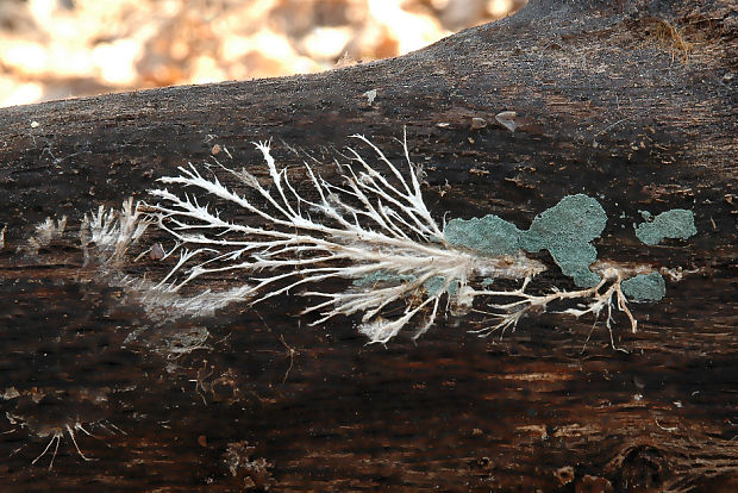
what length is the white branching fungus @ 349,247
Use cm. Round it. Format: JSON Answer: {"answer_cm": 9}
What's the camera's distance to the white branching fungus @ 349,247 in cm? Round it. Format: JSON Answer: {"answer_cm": 20}
